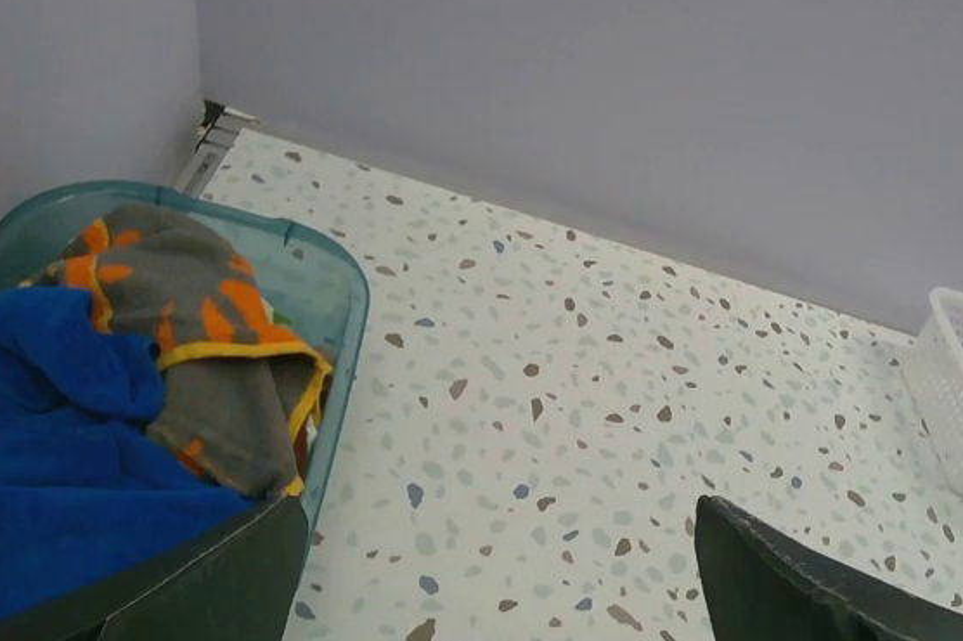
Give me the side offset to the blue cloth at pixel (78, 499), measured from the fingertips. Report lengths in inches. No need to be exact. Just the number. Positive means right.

-9

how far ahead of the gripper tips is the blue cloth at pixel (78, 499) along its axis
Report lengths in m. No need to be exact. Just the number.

0.11

